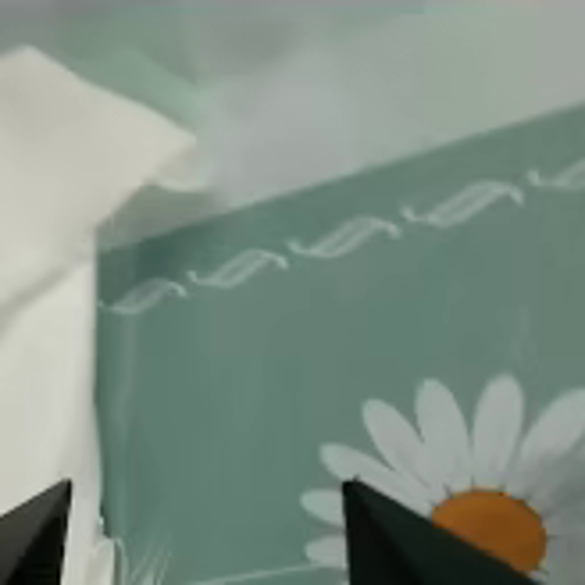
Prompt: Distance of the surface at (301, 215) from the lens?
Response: 26.4 centimetres

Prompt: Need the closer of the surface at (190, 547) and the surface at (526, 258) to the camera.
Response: the surface at (526, 258)

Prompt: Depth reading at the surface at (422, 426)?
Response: 26.9 centimetres

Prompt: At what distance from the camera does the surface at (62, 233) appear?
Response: 28.2 centimetres

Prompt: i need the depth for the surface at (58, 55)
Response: 26.6 centimetres

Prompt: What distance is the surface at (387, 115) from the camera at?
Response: 25.4 centimetres

